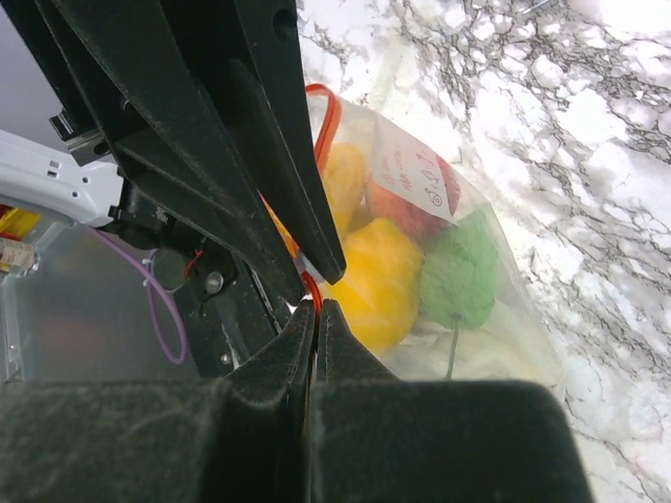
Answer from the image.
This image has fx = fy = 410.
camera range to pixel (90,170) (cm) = 42.2
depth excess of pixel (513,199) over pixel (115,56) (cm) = 29.7
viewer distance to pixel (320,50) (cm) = 55.9
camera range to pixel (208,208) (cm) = 15.1
